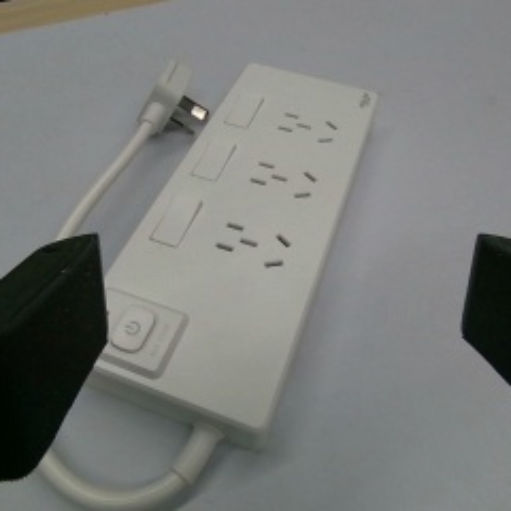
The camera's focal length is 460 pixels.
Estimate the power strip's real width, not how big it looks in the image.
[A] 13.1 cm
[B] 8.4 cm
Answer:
[B] 8.4 cm
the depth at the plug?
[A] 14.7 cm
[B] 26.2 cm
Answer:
[B] 26.2 cm
